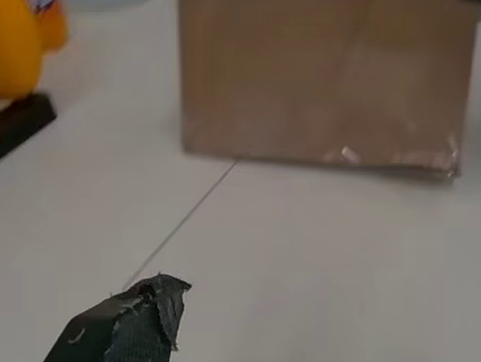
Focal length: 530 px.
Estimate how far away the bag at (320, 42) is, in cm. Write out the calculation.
Physical span ≈ 19.6 cm
Endpoints: (181, 30), (472, 57)
Span in pixels = √((472 - 181)² + (57 - 30)²) = 292 px
Depth = focal length × physical span / span in pixels = 530 × 19.6 / 292 = 35.6 cm
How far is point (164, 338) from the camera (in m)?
0.095
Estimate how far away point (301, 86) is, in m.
0.363
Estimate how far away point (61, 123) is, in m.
0.419
